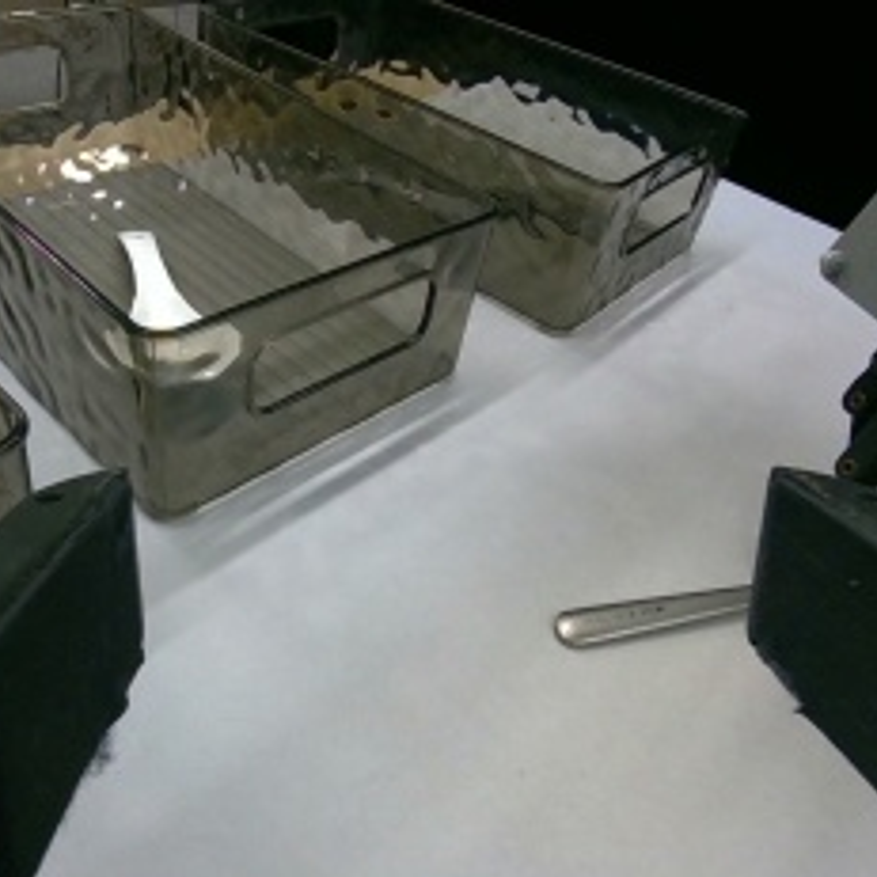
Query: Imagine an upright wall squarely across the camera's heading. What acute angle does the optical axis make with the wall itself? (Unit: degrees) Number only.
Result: 50
